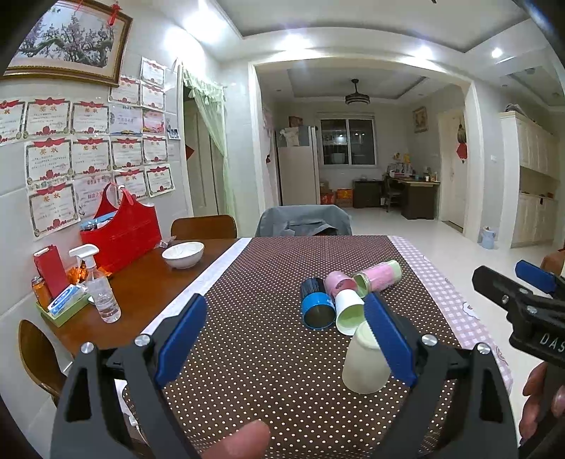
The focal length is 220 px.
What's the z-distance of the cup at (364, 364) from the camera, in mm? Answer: 229
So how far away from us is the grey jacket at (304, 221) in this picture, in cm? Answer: 115.9
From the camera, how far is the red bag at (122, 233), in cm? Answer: 74.4
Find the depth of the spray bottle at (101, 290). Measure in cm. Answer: 39.3
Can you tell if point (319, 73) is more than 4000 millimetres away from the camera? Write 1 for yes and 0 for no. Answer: 0
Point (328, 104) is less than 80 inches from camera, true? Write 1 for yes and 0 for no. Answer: 0
